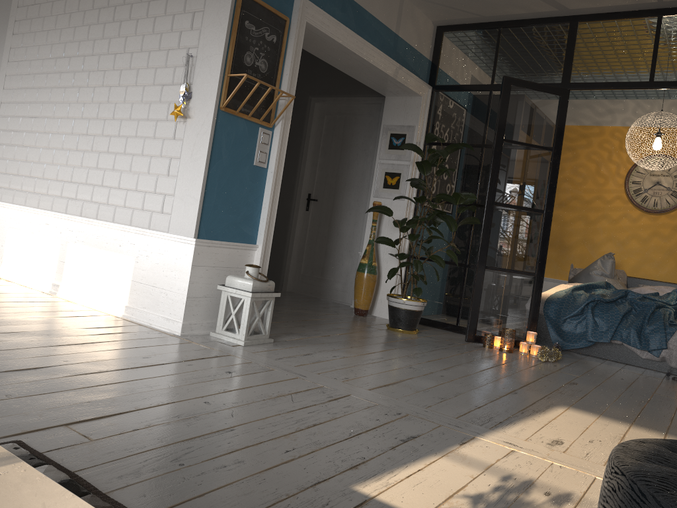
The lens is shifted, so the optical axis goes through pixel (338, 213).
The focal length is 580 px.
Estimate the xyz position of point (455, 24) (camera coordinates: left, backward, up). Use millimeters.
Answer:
(-1172, -5843, 1896)

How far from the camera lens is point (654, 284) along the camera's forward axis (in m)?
6.91

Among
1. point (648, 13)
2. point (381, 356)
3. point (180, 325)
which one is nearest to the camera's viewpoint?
point (180, 325)

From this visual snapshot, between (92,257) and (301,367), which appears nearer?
(301,367)

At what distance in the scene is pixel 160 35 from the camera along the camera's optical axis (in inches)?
155

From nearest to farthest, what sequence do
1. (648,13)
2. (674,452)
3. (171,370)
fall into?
(674,452), (171,370), (648,13)

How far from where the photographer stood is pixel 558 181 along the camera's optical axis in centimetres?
773

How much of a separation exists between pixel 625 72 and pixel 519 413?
3.35 m

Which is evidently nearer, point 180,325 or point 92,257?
point 180,325

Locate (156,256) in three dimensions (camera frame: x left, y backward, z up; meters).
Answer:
(1.17, -3.76, -0.28)

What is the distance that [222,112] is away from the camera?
3.65 metres

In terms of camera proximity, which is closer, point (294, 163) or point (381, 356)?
point (381, 356)

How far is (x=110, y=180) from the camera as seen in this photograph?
13.3 feet

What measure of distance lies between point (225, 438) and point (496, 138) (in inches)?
148

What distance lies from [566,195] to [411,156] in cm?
295

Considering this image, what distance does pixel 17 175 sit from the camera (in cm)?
476

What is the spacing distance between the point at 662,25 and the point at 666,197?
283 cm

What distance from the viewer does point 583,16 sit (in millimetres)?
5177

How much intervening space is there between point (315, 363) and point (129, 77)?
2349 millimetres

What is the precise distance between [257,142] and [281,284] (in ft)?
10.5

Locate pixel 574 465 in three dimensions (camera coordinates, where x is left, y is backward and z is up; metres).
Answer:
(-0.92, -2.27, -0.98)

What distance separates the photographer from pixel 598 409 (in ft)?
10.8

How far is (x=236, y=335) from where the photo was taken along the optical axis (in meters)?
3.59
